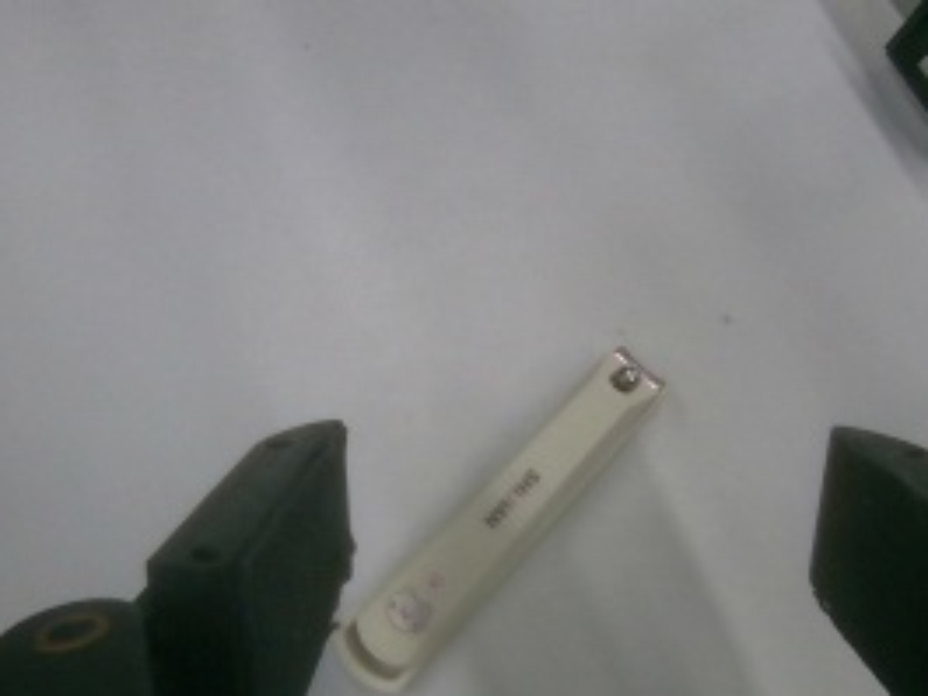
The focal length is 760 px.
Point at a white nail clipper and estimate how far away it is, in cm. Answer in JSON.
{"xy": [449, 575], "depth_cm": 12.2}
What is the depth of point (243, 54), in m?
0.161
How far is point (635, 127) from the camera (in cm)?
15.9
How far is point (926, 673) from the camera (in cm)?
7.5
